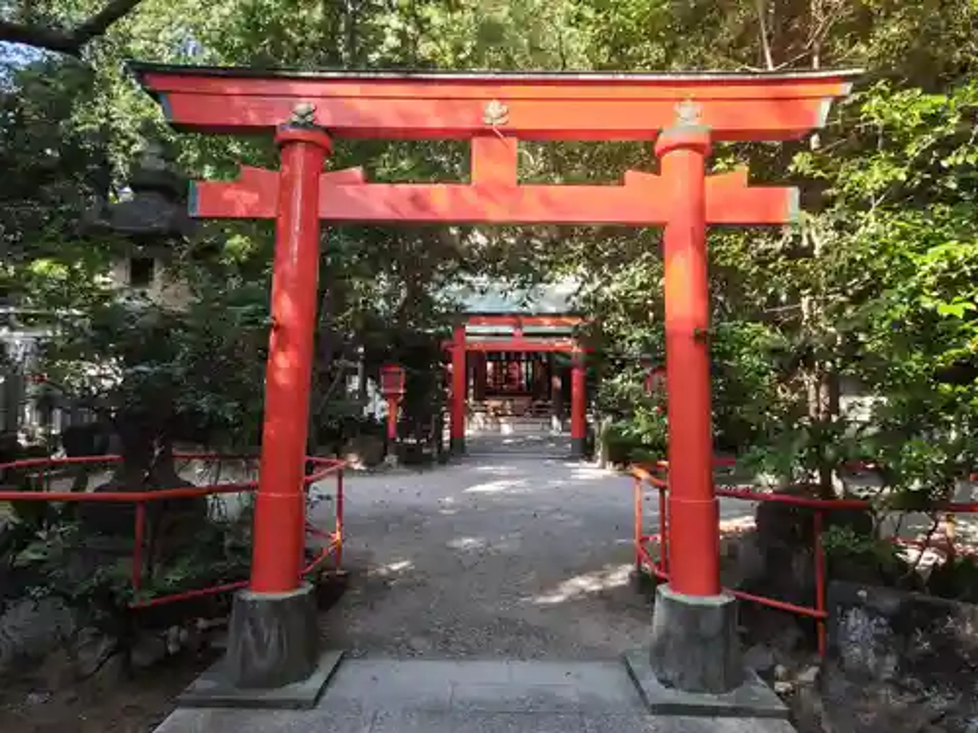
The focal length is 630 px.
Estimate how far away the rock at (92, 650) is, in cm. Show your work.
Edge pixels: (93, 629), (93, 675)
True span ≈ 30.2 cm
Span in the image = 675 - 629 = 46 px
Distance = focal length * true span / span in the image = 630 * 30.2 / 46 = 413.6 cm
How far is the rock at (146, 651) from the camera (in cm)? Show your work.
Edge pixels: (131, 651), (167, 651)
True span ≈ 23.8 cm
Span in the image = 167 - 131 = 36 px
Distance = focal length * true span / span in the image = 630 * 23.8 / 36 = 416.5 cm
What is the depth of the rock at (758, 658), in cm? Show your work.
Edge pixels: (762, 643), (762, 675)
True span ≈ 21.5 cm
Span in the image = 675 - 643 = 32 px
Distance = focal length * true span / span in the image = 630 * 21.5 / 32 = 423.3 cm
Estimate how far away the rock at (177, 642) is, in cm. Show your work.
Edge pixels: (173, 626), (173, 655)
True span ≈ 19.5 cm
Span in the image = 655 - 626 = 29 px
Distance = focal length * true span / span in the image = 630 * 19.5 / 29 = 423.6 cm
